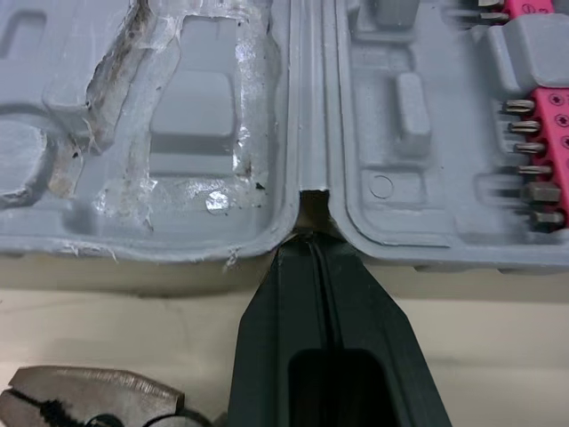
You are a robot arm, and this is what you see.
I wonder if pixel <131, 40> is further away from the camera than pixel <171, 410>. Write 1 for yes and 0 for no.
1
does pixel <24, 286> sit further than 0.05 m away from the lens
Write 1 for yes and 0 for no.
1
Give an estimate of the distance between pixel <443, 238> and the pink bit holder at <555, 133>.
0.048 m.
Report the depth value at pixel <299, 213>.
0.085 m.
Distance of the pink bit holder at <555, 133> from the lens?
0.097 m.
How far into the scene is pixel <91, 154>, counting from the camera?
0.102 m.
